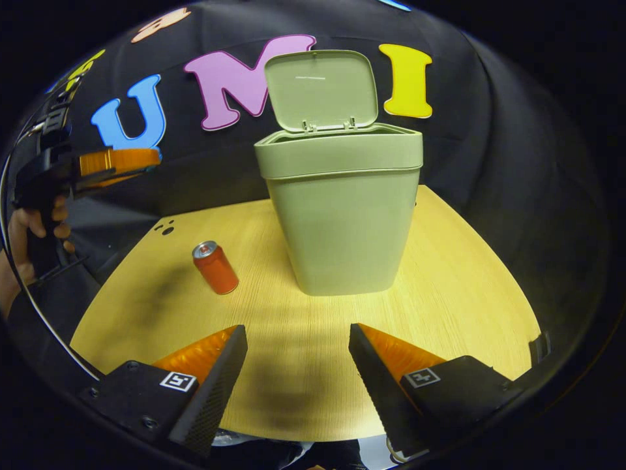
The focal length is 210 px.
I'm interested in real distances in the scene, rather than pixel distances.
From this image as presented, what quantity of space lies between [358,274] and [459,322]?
20.4 cm

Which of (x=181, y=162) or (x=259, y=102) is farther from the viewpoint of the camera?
(x=181, y=162)

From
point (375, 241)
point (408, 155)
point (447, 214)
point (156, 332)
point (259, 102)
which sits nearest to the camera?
point (408, 155)

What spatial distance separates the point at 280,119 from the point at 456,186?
664 mm

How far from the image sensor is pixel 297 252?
0.292 m

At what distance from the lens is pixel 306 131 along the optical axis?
0.340 metres

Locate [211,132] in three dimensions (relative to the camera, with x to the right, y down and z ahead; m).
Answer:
(-0.276, -0.333, 0.474)

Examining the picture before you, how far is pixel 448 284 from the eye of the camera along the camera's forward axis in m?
0.320

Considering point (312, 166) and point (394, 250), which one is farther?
point (394, 250)

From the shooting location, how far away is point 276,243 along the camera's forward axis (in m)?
0.501

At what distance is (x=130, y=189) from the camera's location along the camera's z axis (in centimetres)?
56.3

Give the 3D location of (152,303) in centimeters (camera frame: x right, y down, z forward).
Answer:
(-37.1, 17.9, 35.8)

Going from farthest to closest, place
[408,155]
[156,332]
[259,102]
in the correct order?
[259,102], [156,332], [408,155]

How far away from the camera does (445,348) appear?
22.3 cm

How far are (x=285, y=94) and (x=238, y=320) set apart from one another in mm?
464

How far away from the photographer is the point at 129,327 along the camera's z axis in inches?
11.46

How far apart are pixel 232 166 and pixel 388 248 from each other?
528 mm

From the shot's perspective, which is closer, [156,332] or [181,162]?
[156,332]

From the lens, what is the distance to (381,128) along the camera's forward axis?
12.19 inches

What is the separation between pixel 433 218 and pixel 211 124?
66.3 centimetres

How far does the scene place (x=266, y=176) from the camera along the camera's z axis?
22.4cm

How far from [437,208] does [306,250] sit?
17.91 inches

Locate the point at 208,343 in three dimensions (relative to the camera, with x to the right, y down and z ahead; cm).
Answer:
(-6.4, 7.7, 10.4)
